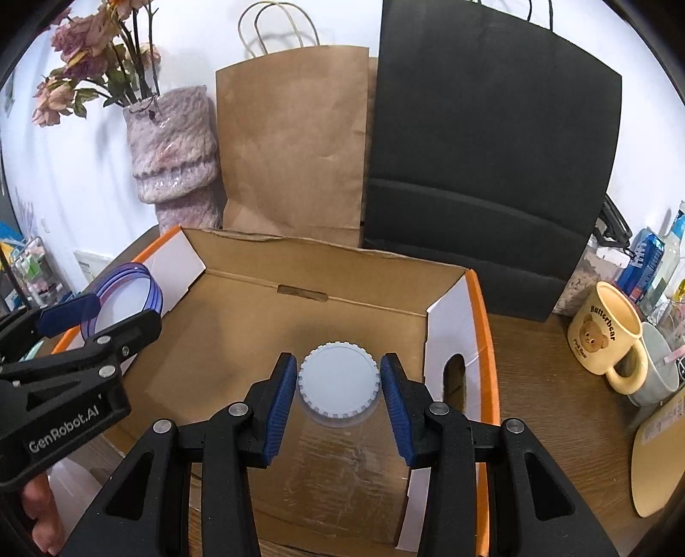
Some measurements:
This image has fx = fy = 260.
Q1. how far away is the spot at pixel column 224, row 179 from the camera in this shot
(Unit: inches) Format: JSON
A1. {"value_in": 12.5}

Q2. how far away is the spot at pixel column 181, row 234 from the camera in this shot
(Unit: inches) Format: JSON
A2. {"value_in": 10.6}

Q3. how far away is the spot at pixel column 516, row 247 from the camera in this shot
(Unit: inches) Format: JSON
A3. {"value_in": 8.7}

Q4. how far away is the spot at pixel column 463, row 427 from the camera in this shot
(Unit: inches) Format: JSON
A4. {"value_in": 2.4}

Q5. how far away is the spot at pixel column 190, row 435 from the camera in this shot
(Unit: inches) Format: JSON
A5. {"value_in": 2.4}

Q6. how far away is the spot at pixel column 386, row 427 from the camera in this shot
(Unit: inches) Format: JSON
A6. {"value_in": 7.0}

